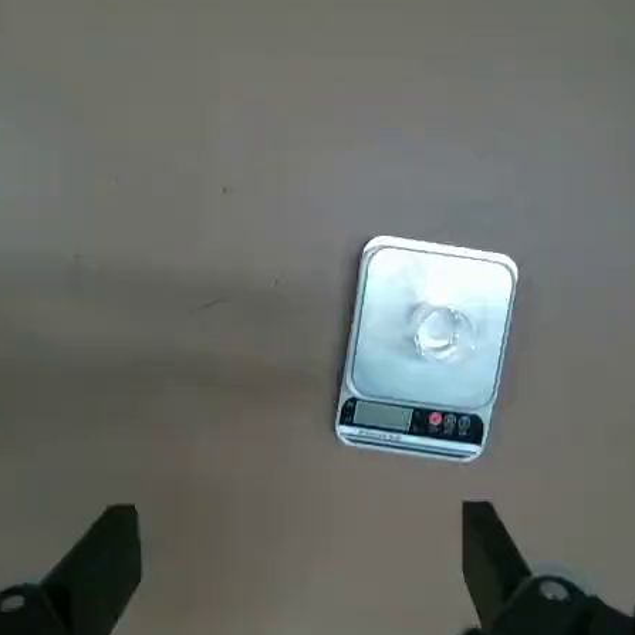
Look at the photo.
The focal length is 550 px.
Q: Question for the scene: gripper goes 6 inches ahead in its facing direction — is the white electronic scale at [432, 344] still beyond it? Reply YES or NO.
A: YES
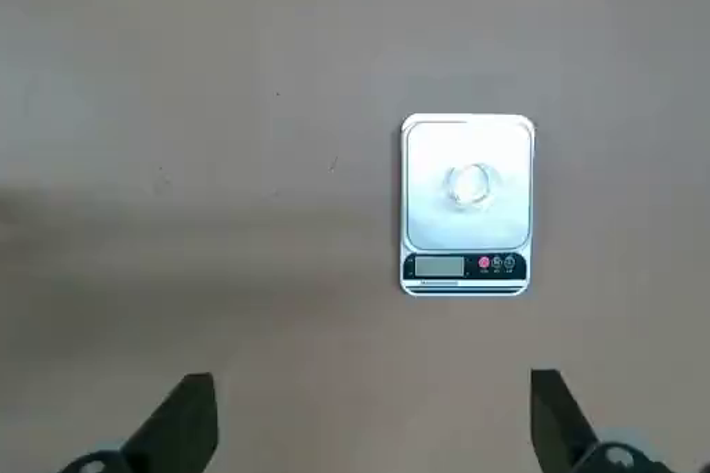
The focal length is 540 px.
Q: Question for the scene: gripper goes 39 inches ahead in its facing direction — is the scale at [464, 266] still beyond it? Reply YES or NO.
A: NO
